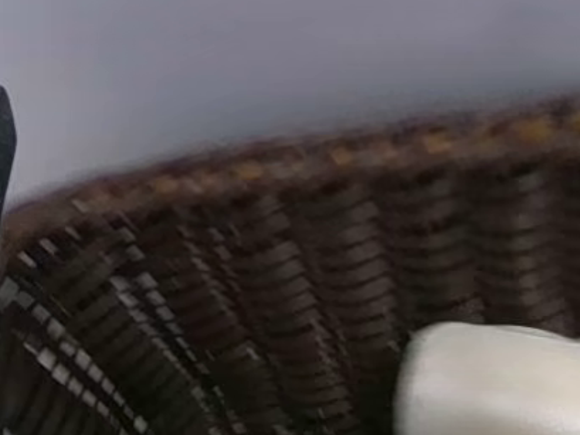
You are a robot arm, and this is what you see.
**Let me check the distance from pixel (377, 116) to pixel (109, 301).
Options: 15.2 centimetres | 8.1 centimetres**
8.1 centimetres

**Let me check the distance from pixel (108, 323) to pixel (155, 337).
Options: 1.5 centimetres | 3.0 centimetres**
1.5 centimetres

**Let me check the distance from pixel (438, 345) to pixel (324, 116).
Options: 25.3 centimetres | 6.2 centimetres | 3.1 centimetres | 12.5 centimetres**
6.2 centimetres

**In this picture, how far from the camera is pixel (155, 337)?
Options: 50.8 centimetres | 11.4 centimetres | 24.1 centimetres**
24.1 centimetres

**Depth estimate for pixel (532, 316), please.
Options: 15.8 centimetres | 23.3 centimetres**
23.3 centimetres

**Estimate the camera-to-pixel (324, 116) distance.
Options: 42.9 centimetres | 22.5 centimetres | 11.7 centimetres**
22.5 centimetres

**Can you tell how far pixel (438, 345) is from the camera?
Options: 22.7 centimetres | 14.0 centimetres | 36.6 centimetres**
22.7 centimetres

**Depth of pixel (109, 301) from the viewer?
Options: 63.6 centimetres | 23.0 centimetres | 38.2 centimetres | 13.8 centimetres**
23.0 centimetres

